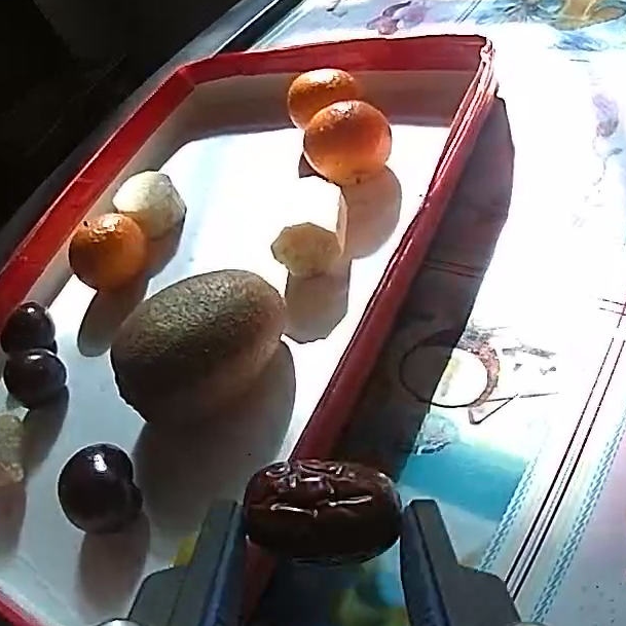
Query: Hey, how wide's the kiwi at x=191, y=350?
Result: Roughly 59 mm.
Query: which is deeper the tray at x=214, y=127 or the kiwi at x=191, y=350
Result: The tray.
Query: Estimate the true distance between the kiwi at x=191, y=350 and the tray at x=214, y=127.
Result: Roughly 202 mm.
